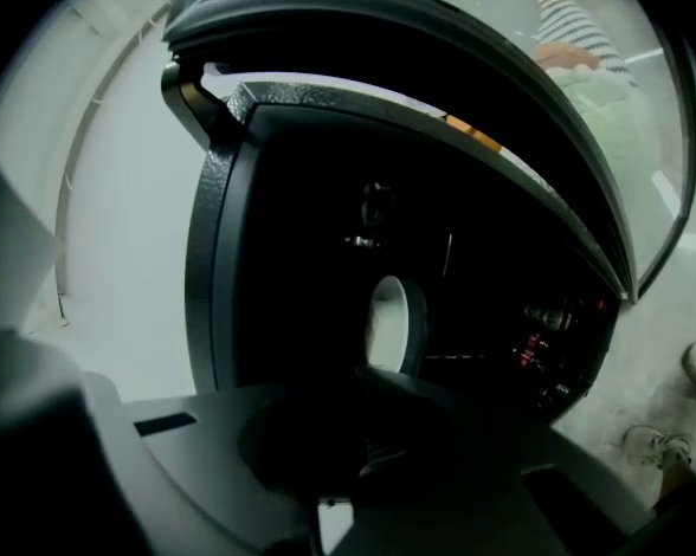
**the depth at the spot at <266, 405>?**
The depth is 5.3 cm.

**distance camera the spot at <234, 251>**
7.9 cm or so.

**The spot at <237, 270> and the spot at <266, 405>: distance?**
About 6.2 cm.

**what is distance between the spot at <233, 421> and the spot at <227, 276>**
~6.4 cm

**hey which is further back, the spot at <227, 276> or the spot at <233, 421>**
The spot at <227, 276>, by depth.

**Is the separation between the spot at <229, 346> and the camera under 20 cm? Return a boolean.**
true

